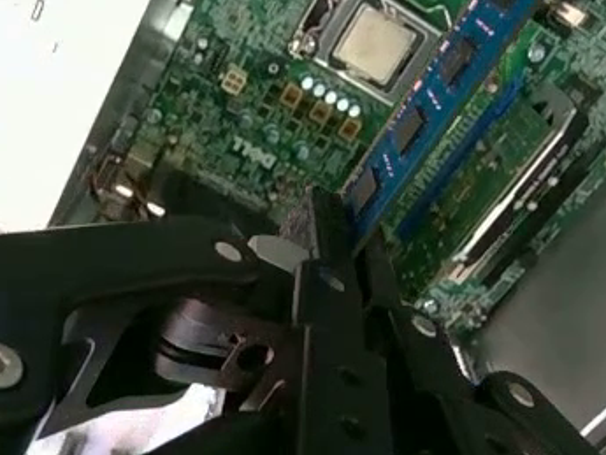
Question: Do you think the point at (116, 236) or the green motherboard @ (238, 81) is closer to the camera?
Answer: the point at (116, 236)

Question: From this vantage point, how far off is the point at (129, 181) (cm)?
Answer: 35.6 centimeters

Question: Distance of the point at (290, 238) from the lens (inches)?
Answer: 6.2 inches

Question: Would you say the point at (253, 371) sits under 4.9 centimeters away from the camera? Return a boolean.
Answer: false

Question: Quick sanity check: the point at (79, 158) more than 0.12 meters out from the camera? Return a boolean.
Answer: true

